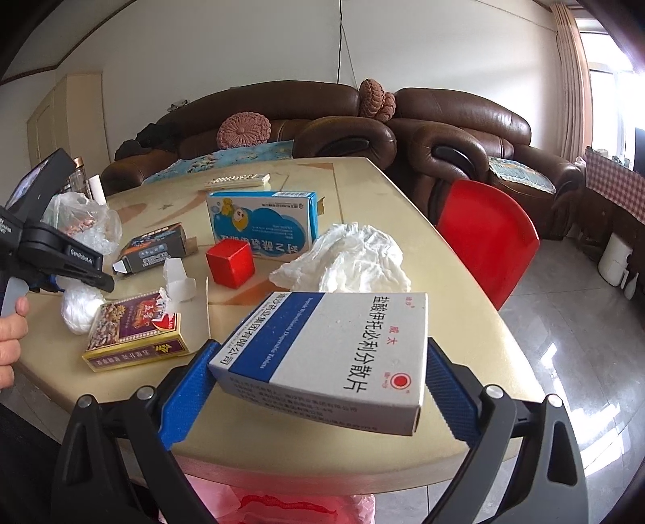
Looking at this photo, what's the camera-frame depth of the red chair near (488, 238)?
approximately 0.356 metres
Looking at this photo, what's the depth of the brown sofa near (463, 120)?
approximately 1.352 metres
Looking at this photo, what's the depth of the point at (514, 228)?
approximately 0.290 metres
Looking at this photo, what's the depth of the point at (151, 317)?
approximately 0.139 metres
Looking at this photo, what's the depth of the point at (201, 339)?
approximately 0.151 metres
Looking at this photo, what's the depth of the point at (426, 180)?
approximately 1.099 metres
